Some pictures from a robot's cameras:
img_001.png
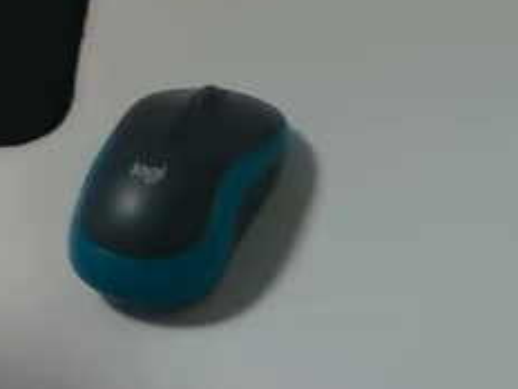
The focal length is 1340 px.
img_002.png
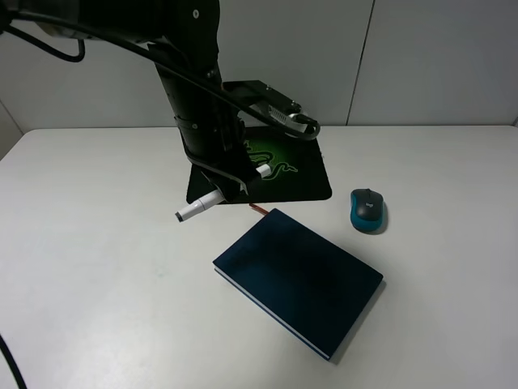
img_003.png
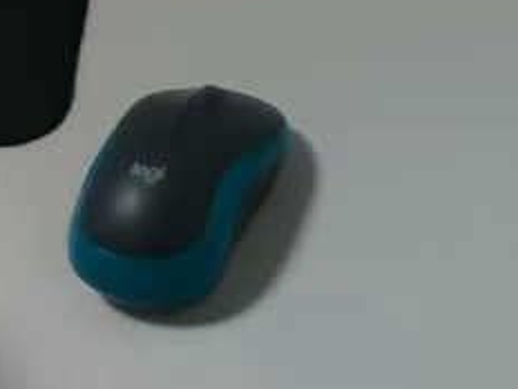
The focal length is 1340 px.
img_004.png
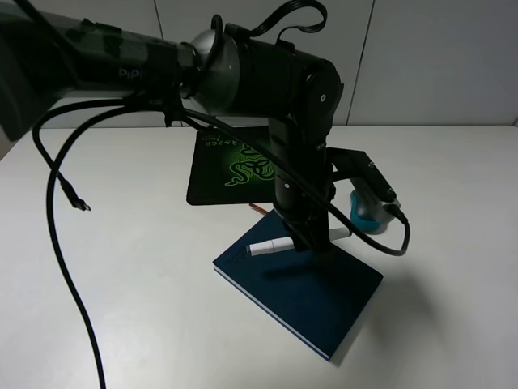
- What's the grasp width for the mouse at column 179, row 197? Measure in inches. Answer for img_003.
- 2.1 in
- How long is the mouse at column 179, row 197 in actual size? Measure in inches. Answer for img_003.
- 3.3 in
